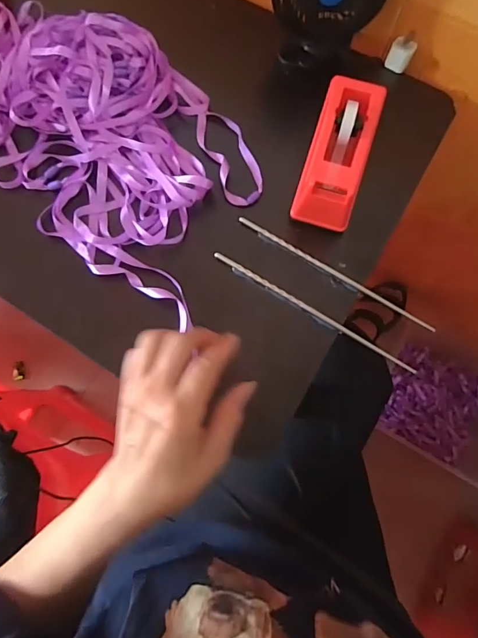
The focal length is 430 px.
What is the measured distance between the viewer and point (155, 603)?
0.31 meters

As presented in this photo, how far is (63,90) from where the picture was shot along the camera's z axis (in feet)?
1.46

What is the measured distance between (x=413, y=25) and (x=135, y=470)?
575 millimetres

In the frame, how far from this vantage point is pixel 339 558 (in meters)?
0.51

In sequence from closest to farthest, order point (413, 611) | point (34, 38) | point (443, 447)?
point (34, 38) → point (413, 611) → point (443, 447)

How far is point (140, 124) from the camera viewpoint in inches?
18.80

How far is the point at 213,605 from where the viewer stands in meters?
0.31

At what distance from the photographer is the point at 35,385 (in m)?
1.17

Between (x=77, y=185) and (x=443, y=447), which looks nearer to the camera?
(x=77, y=185)

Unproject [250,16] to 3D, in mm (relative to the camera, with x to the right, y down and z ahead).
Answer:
(18, -487, 640)

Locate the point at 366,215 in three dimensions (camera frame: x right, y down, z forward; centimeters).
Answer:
(13.5, -11.3, 45.2)

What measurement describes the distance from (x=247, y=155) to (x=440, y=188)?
0.40m

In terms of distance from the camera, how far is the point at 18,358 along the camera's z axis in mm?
1229

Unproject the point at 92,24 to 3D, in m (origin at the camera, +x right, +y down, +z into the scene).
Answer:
(-0.165, -0.331, 0.446)

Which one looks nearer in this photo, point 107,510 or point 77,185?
point 107,510

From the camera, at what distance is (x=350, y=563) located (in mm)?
507

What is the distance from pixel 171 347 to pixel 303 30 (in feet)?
1.41

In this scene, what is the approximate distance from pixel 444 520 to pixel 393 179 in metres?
0.87

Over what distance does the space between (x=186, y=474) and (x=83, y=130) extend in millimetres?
378

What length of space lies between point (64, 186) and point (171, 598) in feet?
1.25

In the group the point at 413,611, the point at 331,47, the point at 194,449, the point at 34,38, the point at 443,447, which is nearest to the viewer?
the point at 194,449

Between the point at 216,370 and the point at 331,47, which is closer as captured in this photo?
the point at 216,370

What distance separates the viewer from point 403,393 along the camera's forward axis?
1.14 meters
